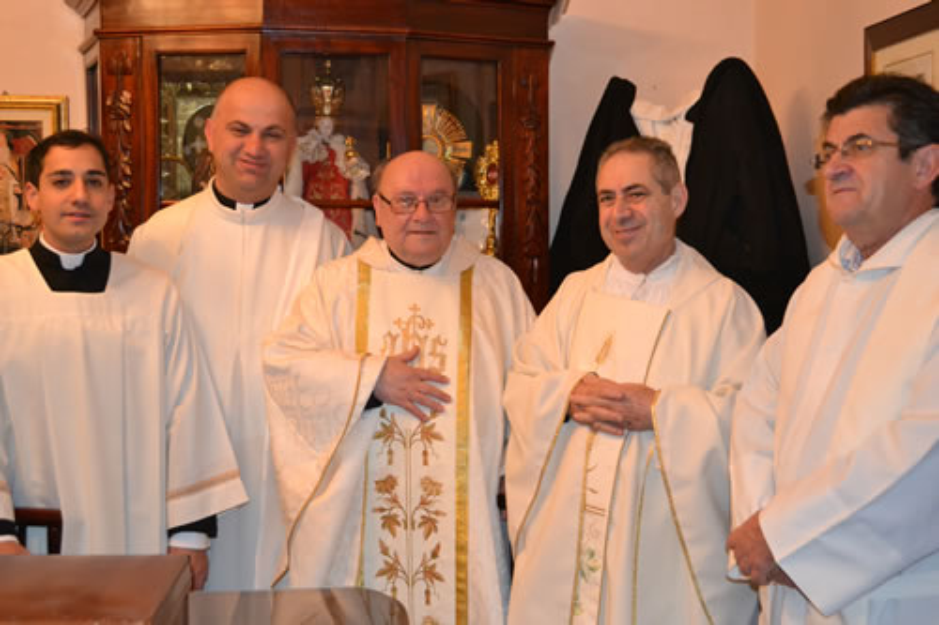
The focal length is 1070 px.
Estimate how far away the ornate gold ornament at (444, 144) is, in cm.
467.6
